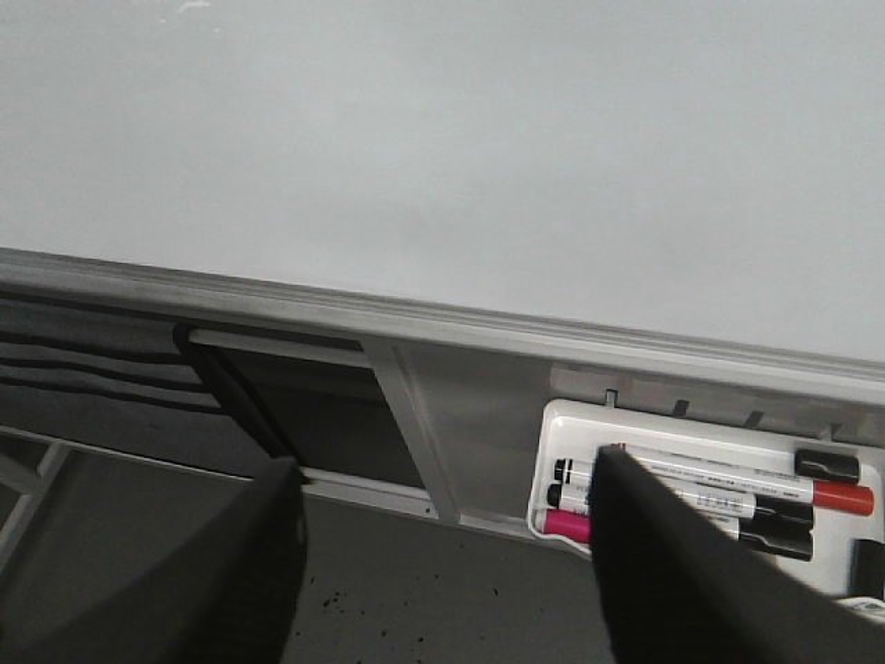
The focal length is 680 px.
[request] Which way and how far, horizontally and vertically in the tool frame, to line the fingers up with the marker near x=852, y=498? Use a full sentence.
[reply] Aligning the claw with the marker near x=852, y=498 in the gripper's frame takes 22.6 cm right and 15.5 cm down.
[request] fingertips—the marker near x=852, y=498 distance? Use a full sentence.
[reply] The Euclidean distance from the gripper fingertips to the marker near x=852, y=498 is 35.0 cm.
